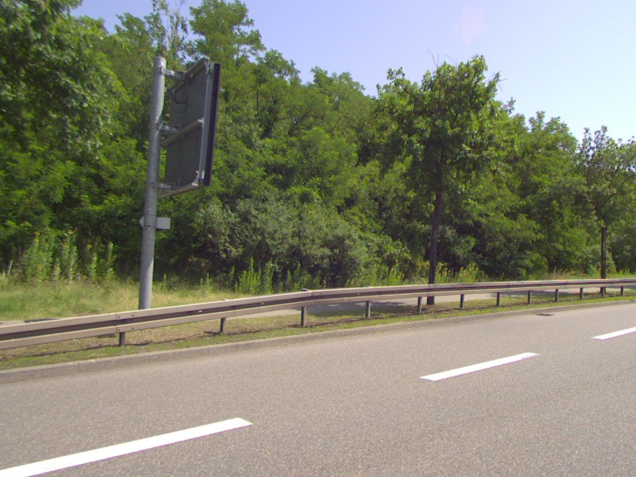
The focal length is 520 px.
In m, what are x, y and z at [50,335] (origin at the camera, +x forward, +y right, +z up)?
(7.39, -3.79, -1.33)

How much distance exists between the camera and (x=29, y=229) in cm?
1556

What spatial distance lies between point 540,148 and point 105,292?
23.9 m

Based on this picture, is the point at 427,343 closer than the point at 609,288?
Yes

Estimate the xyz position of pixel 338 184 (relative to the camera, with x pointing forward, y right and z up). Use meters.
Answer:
(22.51, 0.89, 2.20)

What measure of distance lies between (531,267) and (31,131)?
25.9 meters

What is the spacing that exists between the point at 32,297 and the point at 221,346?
20.5 feet

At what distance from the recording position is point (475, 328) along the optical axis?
1180 centimetres

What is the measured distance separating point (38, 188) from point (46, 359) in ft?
33.8

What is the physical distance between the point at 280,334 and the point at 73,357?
12.0 ft

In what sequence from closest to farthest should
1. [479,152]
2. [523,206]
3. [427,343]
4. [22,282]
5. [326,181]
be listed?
[427,343] < [479,152] < [22,282] < [326,181] < [523,206]

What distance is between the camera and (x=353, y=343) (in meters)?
9.45

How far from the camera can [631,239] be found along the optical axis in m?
41.3

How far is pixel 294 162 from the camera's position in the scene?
20.7m

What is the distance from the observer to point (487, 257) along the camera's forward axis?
26791 mm

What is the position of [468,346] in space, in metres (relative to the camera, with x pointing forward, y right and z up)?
(9.32, 2.73, -1.87)

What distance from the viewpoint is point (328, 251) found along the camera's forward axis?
694 inches

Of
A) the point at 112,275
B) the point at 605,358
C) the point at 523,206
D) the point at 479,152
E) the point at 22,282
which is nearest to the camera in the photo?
the point at 605,358

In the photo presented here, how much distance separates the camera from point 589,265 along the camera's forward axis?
36988 mm

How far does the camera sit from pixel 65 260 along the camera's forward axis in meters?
16.1

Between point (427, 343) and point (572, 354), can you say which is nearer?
point (572, 354)

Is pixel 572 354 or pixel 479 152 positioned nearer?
pixel 572 354

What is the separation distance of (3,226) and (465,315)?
13.3 metres
